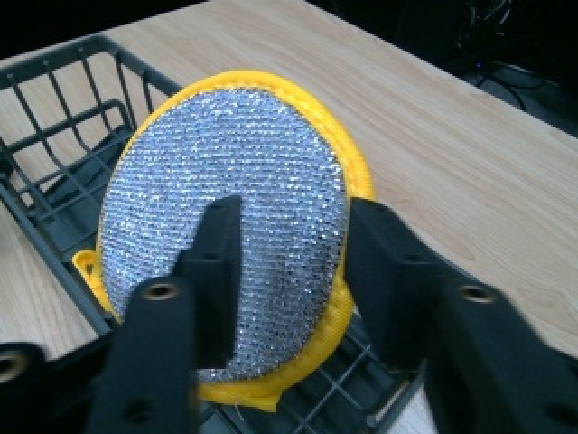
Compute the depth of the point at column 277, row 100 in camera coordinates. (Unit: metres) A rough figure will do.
Roughly 0.13 metres.

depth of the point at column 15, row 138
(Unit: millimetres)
302 millimetres or so.

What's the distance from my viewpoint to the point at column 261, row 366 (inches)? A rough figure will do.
Close to 5 inches.

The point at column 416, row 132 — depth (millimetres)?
It's 335 millimetres away.

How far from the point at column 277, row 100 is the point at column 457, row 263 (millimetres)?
About 178 millimetres apart.

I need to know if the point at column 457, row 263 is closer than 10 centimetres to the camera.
No.

